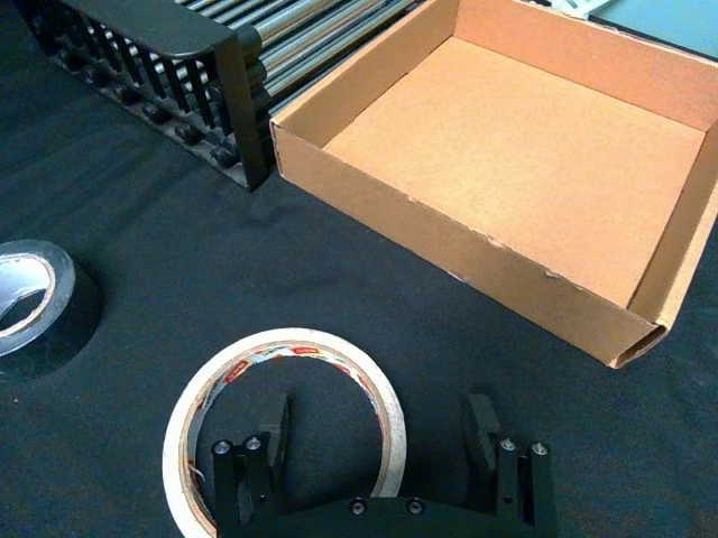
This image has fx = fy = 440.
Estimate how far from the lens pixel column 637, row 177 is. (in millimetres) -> 257 millimetres
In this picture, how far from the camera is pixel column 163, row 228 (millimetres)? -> 236 millimetres
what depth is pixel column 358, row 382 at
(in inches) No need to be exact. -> 7 inches
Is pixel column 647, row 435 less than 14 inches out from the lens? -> yes
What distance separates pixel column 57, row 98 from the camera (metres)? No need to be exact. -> 0.30 metres
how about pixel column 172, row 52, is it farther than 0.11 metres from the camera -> yes
